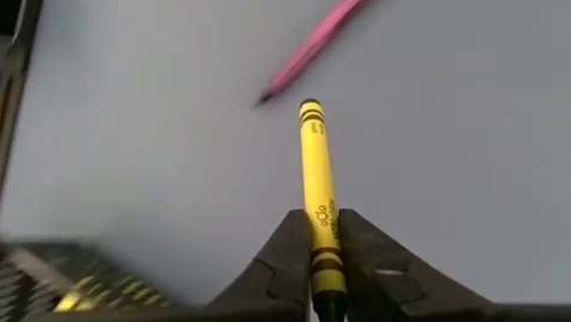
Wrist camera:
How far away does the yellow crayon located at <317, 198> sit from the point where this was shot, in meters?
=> Estimated at 0.104 meters.
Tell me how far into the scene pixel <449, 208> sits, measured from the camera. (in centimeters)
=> Depth: 17.0 centimeters.
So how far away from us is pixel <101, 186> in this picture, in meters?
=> It's roughly 0.234 meters from the lens.
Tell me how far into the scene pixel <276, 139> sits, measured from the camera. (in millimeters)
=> Maybe 196 millimeters.
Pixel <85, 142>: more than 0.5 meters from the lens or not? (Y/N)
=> N
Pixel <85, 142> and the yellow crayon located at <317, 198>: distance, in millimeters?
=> Roughly 190 millimeters.
